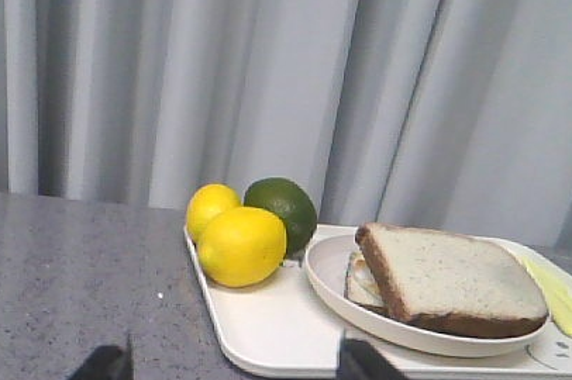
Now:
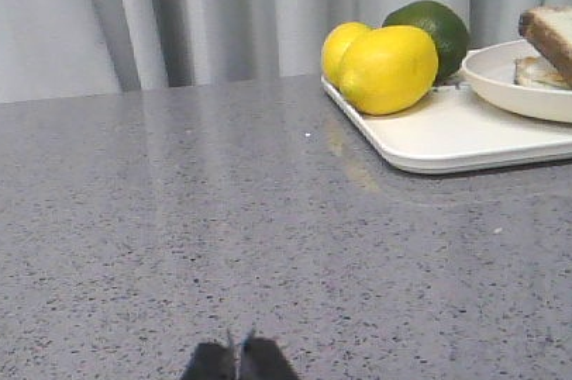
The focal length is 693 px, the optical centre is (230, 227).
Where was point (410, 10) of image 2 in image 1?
[270, 187]
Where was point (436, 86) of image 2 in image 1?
[282, 261]
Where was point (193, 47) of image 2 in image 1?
[69, 160]
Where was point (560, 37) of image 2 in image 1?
[385, 260]
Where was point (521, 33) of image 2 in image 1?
[358, 240]
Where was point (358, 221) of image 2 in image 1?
out of view
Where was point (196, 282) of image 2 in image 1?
out of view
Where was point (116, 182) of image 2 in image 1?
out of view
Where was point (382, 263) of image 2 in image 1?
out of view
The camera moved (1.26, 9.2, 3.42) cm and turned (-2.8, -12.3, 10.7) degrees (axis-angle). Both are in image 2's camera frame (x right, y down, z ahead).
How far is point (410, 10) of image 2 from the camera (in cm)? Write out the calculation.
Match in image 1: (270, 187)
Lens distortion: small
With the camera's turn undone = (270, 187) rotated by (2.8, 12.3, -10.7) degrees = (411, 130)
Shift in y = 130 − 10 = 120 px
Pixels from centre = 130 − 227 = -97 px
Depth = (focal length × move down − pixels from centre × move ahead) ÷ shift = (693 × 9.2 − (-97) × 3.42) ÷ 120 = (6375.6 − (-331.74)) ÷ 120 = 6707.34 ÷ 120 = 55.9 cm
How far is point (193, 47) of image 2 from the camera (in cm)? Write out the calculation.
Match in image 1: (69, 160)
Lens distortion: small
With the camera's turn undone = (69, 160) rotated by (2.8, 12.3, -10.7) degrees = (207, 145)
Shift in y = 145 − 47 = 98 px
Pixels from centre = 145 − 227 = -82 px
Depth = (focal length × move down − pixels from centre × move ahead) ÷ shift = (693 × 9.2 − (-82) × 3.42) ÷ 98 = (6375.6 − (-280.44)) ÷ 98 = 6656.04 ÷ 98 = 67.9 cm
